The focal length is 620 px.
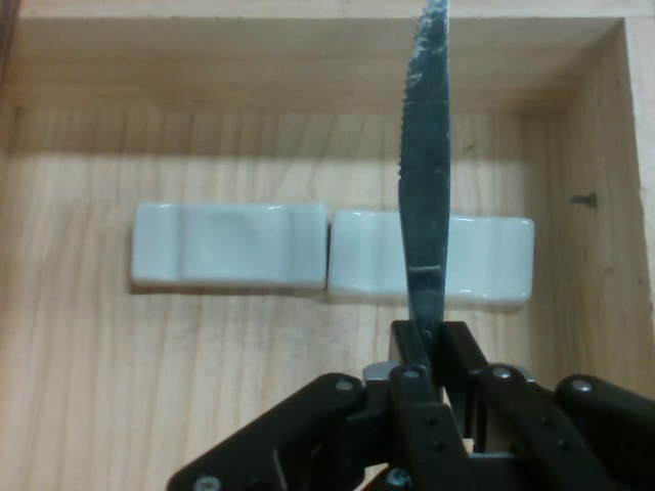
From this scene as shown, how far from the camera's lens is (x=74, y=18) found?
30.8 cm

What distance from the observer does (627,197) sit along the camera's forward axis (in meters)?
0.271

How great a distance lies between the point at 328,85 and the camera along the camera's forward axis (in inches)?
13.67

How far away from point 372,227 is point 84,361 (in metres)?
0.173

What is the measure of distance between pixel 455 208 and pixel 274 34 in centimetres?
13.9

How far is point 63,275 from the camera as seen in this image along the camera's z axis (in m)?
0.356

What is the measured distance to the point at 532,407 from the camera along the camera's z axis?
117 mm

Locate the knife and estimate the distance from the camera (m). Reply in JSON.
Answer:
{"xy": [426, 184], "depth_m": 0.173}

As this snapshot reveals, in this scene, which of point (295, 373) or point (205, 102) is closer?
point (295, 373)

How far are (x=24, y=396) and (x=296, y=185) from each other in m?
0.189

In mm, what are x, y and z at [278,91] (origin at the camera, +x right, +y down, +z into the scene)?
(-28, -88, 355)

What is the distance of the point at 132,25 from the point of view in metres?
0.309

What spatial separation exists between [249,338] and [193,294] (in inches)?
1.61

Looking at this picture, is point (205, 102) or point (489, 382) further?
point (205, 102)

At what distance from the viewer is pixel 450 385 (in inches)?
6.24

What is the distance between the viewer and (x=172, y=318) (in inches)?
13.64

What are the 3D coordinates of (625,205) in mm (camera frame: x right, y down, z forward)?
(130, -17, 273)

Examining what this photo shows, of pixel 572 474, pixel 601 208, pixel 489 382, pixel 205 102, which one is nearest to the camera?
pixel 572 474
